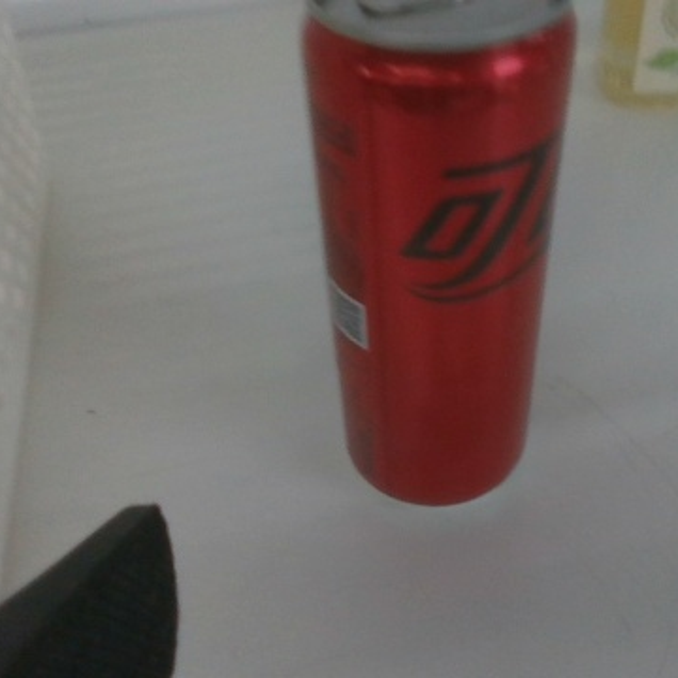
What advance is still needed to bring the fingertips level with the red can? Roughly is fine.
It's 73 mm.
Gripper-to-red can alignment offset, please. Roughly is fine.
Go 2 mm right and 26 mm up.
